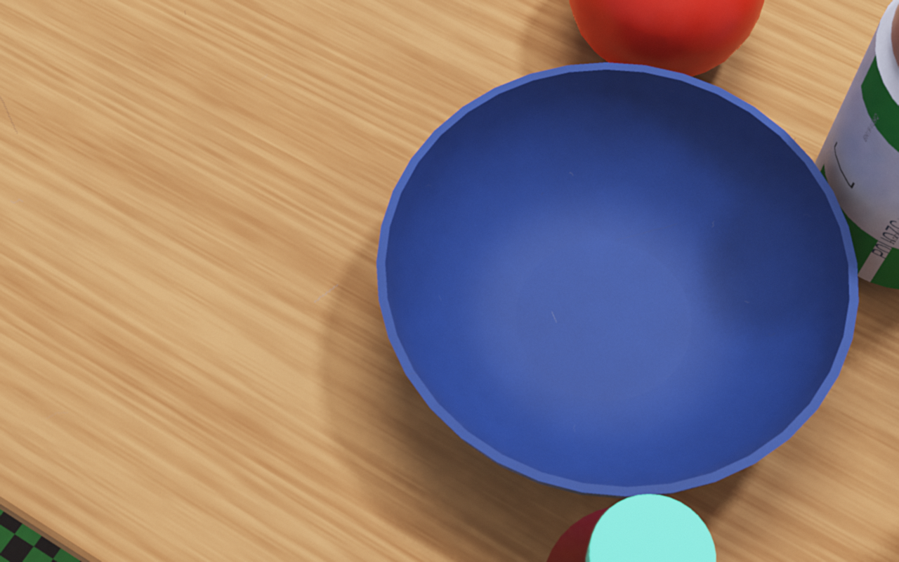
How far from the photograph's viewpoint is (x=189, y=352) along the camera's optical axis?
49.6cm

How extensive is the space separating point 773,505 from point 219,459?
0.641 feet

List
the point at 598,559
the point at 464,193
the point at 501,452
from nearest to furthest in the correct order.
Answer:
1. the point at 598,559
2. the point at 501,452
3. the point at 464,193

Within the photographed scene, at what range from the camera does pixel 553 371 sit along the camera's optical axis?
19.18 inches

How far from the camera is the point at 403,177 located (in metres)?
0.469

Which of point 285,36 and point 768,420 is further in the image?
point 285,36

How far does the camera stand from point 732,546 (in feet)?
1.520

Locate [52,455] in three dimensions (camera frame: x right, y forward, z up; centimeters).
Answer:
(-14.1, 48.0, -6.2)

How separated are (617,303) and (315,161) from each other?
0.131 meters

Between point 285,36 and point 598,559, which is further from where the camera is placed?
point 285,36

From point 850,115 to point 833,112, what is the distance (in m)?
0.087

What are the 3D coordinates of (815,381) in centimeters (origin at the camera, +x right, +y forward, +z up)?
(12.1, 44.5, -3.3)

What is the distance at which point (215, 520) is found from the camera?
469 millimetres

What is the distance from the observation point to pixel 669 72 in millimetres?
486

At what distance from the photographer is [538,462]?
450 mm

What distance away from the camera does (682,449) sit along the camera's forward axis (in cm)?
46.1

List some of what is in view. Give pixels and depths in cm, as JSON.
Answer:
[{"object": "bowl", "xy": [617, 279], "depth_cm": 50.3}]

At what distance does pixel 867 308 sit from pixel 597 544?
0.727 feet
